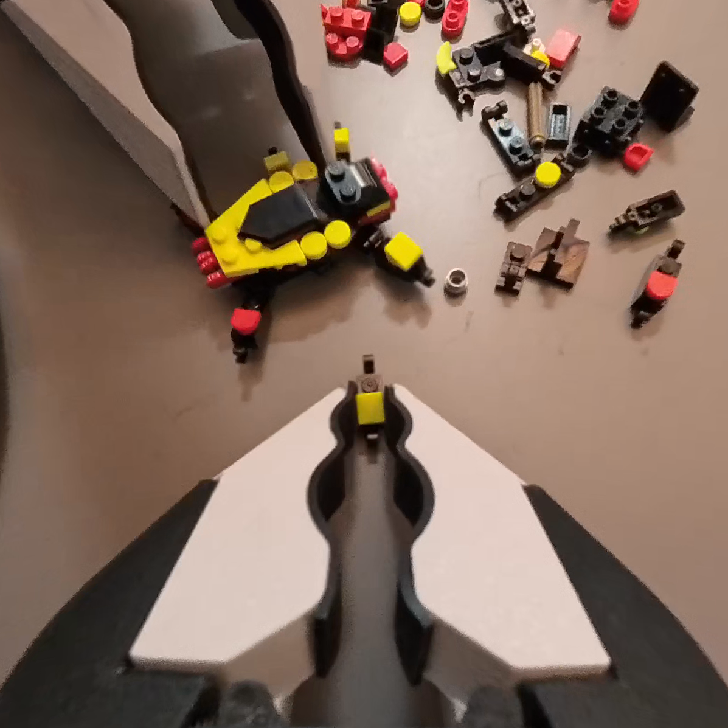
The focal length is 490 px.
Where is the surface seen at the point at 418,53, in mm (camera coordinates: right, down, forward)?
(21, -112, 201)

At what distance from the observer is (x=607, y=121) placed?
0.176 m

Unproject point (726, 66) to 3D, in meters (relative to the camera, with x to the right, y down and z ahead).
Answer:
(0.129, -0.102, 0.188)

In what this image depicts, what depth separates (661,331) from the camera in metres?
0.157

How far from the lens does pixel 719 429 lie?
14.5cm

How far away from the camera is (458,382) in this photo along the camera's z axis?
0.157 metres

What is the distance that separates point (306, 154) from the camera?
0.190 metres

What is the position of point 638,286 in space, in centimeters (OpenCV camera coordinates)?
(8.9, -2.3, 16.2)

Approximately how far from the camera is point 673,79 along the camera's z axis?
0.560 feet

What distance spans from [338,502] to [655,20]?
21.1 centimetres

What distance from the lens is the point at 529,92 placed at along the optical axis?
187mm

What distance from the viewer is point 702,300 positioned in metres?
0.159

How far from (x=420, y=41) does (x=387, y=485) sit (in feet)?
0.547

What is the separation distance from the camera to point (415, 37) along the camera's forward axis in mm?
204
